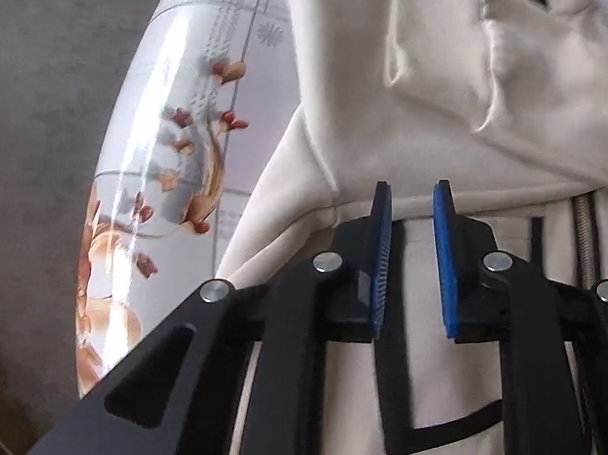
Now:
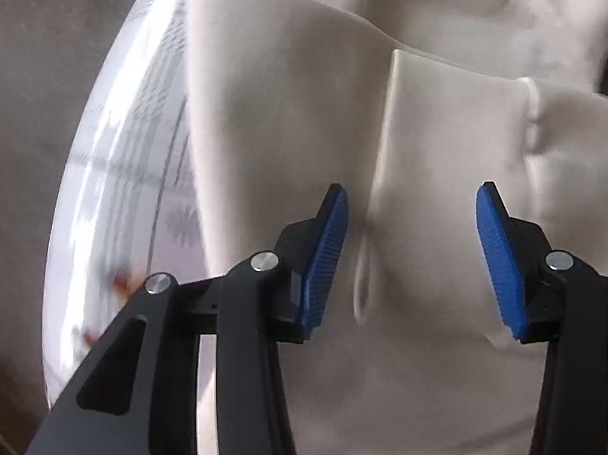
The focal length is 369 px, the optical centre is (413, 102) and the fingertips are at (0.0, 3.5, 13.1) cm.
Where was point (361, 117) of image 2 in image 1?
out of view
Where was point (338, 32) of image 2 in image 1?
out of view
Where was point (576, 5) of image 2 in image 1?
out of view
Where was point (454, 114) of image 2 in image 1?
out of view
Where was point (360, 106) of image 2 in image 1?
out of view
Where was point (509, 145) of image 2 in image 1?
[470, 11]
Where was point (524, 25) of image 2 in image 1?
out of view
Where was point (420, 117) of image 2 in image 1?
out of view
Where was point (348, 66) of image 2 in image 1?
out of view
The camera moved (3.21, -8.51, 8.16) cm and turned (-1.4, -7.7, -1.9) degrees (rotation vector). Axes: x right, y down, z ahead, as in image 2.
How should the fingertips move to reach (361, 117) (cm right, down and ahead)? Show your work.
Match in image 1: out of view, so can't triangulate
Depth ≈ 13.6 cm
Right of the camera = (x - centre x) · depth / focal length = (361 - 413) · 13.6 / 369 = -1.9 cm
Down from the camera = (y - centre y) · depth / focal length = (117 - 102) · 13.6 / 369 = 0.6 cm
From the fingertips = (right, down, depth) - fingertips = (-1.9, 0.6, 13.6) - (0.0, 3.5, 13.1) = (-1.9, -2.9, 0.5) cm
Would closing now pinch that exact spot? no
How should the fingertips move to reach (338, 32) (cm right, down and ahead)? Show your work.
Match in image 1: out of view, so can't triangulate
Depth ≈ 13.6 cm
Right of the camera = (x - centre x) · depth / focal length = (338 - 413) · 13.6 / 369 = -2.8 cm
Down from the camera = (y - centre y) · depth / focal length = (32 - 102) · 13.6 / 369 = -2.6 cm
From the fingertips = (right, down, depth) - fingertips = (-2.8, -2.6, 13.6) - (0.0, 3.5, 13.1) = (-2.8, -6.1, 0.5) cm
Would closing now pinch that exact spot? no
